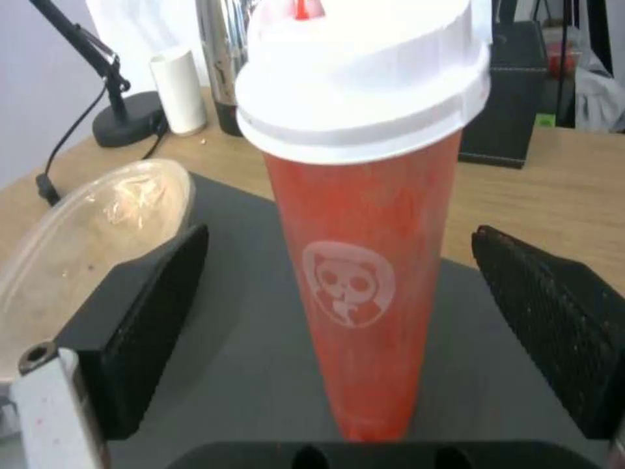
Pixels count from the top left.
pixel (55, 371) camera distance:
6.4 centimetres.
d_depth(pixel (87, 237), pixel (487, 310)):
6.0 centimetres.
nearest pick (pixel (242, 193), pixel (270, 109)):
Pixel (270, 109).
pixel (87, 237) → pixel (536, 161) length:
50.9 centimetres.
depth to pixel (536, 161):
38.1 centimetres.
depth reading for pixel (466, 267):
28.9 centimetres.
